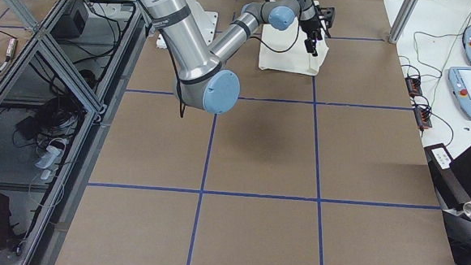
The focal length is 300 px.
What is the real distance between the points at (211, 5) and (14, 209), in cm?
160.1
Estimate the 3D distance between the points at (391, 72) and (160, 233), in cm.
113.2
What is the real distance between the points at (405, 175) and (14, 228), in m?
1.986
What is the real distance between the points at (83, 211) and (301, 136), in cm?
79.4
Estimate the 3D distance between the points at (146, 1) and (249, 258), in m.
0.762
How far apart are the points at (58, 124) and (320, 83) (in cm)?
173.1
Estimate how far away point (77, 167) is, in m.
1.948
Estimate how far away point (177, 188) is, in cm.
102.9
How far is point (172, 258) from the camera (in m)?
0.906
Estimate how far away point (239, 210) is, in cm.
98.9
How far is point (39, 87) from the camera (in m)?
2.193
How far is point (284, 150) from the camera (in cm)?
111.2
